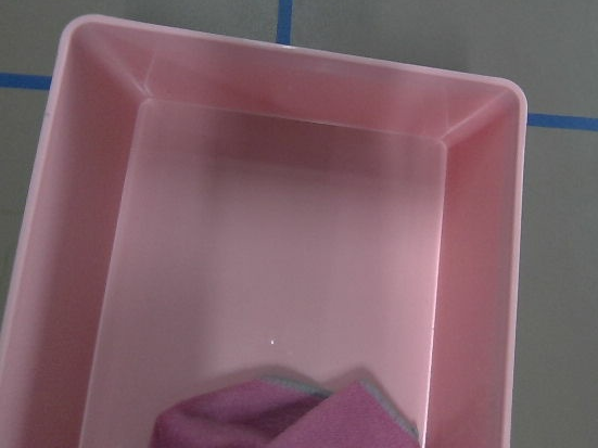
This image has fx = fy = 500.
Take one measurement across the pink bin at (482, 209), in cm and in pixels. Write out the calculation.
True size ≈ 24.7 cm
Edge pixels: (22, 230), (518, 255)
Size in the image = √((518 − 22)² + (255 − 230)²) = 497 px
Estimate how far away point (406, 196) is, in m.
0.364
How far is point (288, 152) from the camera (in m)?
0.357
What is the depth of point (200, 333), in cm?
33.4
